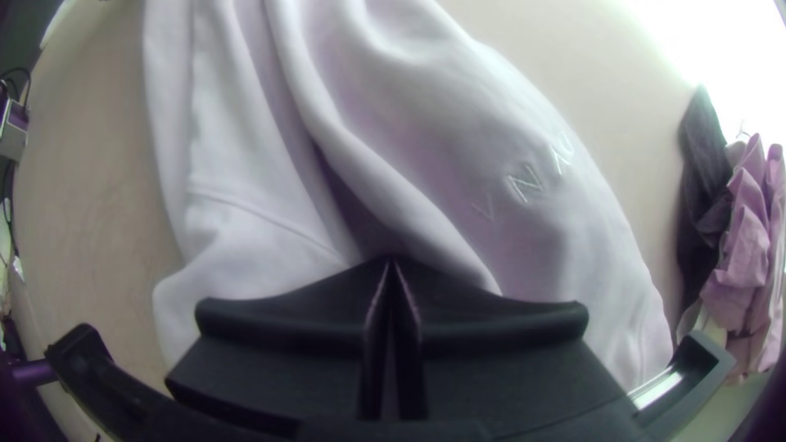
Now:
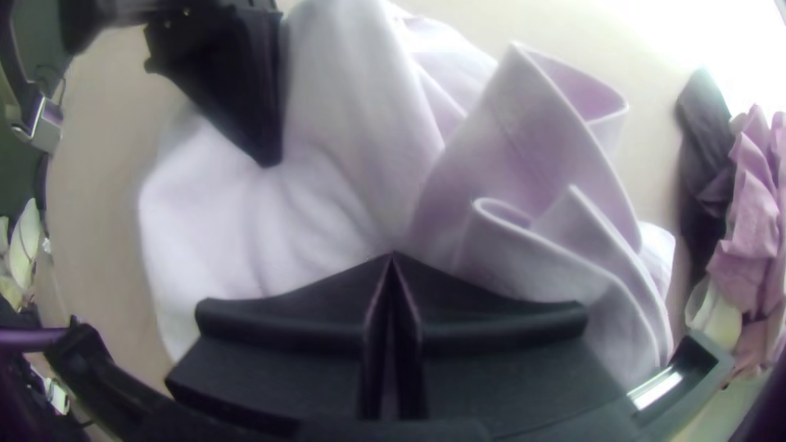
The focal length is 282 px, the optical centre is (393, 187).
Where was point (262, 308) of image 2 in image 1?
on the gripper
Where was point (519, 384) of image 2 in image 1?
on the gripper
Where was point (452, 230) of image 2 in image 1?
moved
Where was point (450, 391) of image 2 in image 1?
on the gripper
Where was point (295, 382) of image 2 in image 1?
on the gripper
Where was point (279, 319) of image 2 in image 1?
on the gripper
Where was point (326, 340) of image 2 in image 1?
on the gripper
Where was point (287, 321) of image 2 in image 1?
on the gripper
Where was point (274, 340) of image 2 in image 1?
on the gripper
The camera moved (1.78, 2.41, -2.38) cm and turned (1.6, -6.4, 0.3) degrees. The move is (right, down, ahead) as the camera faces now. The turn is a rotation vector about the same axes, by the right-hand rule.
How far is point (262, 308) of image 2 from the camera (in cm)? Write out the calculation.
In image 1: it moves with the camera, so can't triangulate
Depth ≈ 4.3 cm
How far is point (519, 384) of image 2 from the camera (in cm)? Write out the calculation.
In image 1: it moves with the camera, so can't triangulate
Depth ≈ 3.1 cm
